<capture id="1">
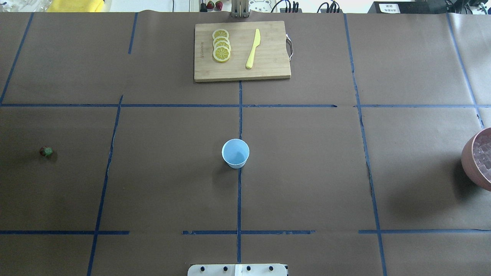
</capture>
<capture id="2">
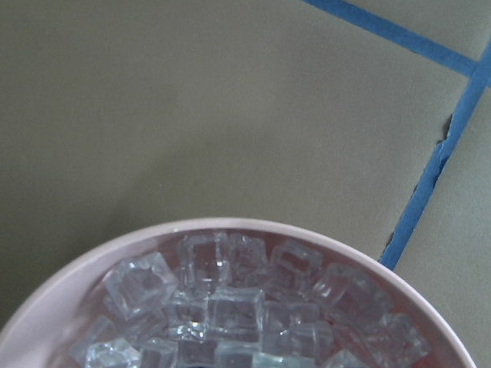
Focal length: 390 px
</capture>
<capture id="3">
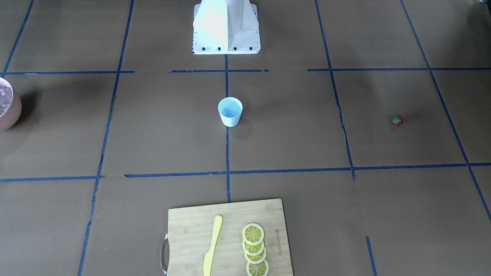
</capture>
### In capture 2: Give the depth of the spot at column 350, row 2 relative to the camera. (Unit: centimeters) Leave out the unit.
23.0

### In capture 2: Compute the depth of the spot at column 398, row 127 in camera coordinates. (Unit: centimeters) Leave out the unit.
23.3

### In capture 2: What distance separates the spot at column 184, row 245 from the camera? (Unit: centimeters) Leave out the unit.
18.5

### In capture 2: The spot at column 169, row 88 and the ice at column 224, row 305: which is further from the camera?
spot at column 169, row 88

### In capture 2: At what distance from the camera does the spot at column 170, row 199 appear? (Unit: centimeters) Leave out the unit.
24.0

